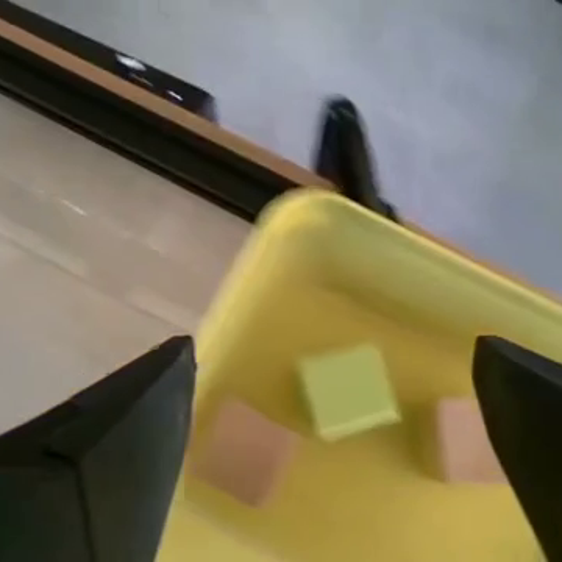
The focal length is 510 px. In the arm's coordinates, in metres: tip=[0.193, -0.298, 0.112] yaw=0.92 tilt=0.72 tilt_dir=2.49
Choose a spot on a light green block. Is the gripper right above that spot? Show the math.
Light green block: pixel (344, 377)
Where the gripper would land: (311, 409)
Gap right in the image ≈ 0.012 m
Gap up in the image ≈ 0.011 m
Image right, in the arm's axes = (cos(yaw), sin(yaw)) = (cos(0.92), sin(0.92)) = (0.606, 0.796)
Image up, in the arm's axes = (-sin(yaw), cos(yaw)) = (-0.796, 0.606)
Move = gap right * image right + gap up * image up = 0.012 * (0.606, 0.796) + 0.011 * (-0.796, 0.606) = (-0.001, 0.016) m
Goal = tip + move = (0.193, -0.298) + (-0.001, 0.016) = (0.192, -0.282) m
Distance to move = sqrt((-0.001)^2 + 0.016^2) = 0.016 m
Lined up (within 0.02 m)? 0.016 < 0.02, so yes
